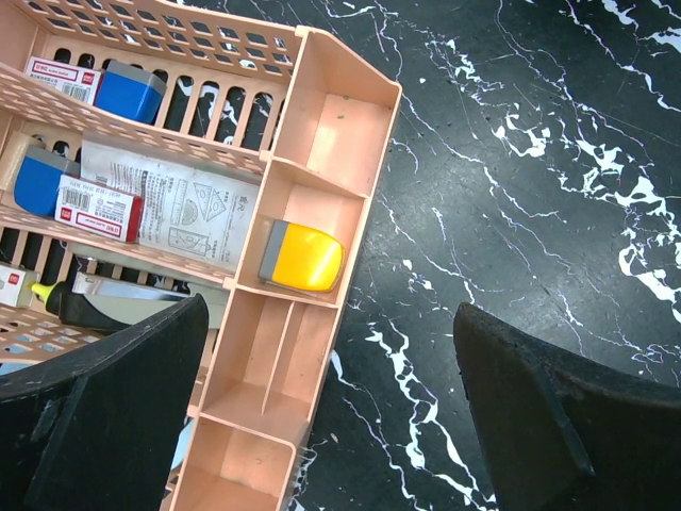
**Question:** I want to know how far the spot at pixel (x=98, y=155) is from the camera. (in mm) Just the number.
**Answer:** 335

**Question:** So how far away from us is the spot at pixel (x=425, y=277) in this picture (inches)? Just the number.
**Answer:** 12.7

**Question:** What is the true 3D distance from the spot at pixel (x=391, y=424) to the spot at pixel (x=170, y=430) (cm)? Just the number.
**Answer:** 23.5

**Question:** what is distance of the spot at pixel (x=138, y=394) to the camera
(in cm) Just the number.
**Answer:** 9.9

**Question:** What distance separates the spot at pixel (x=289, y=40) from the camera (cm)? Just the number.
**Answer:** 26.6

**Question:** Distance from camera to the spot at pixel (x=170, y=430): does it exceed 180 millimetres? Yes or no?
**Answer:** no

